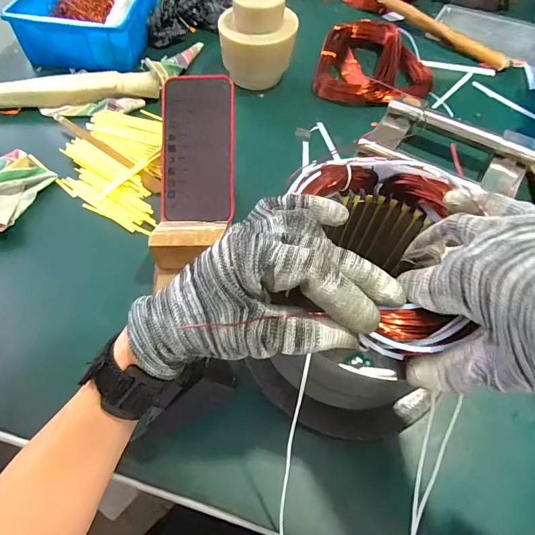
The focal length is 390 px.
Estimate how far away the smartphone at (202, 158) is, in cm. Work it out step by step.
Opposite edges: (197, 75), (197, 221)
True size across the line of sight ≈ 16.5 cm
Size in the image = 221 - 75 = 146 px
Distance from the camera = focal length · true size / size in the image = 390 · 16.5 / 146 = 44.1 cm
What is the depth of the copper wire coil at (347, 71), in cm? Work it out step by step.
Opposite edges: (313, 78), (432, 78)
True size across the line of sight ≈ 18.4 cm
Size in the image = 432 - 313 = 119 px
Distance from the camera = focal length · true size / size in the image = 390 · 18.4 / 119 = 60.3 cm
